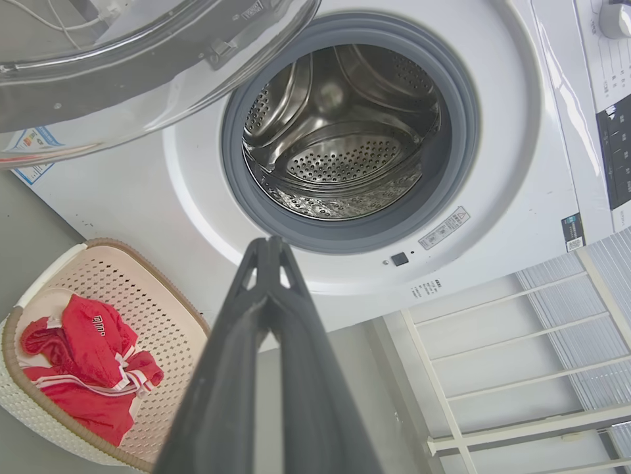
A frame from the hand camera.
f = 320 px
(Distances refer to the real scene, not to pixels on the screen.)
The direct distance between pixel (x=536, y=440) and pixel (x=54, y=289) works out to 85.9 in.
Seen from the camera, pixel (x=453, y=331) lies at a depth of 77.9 in.
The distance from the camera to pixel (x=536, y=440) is 68.2 in.
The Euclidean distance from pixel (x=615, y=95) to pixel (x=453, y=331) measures 70.0 in.
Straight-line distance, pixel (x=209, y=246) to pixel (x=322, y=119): 18.0 in.
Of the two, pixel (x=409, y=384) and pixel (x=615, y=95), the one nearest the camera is pixel (x=615, y=95).
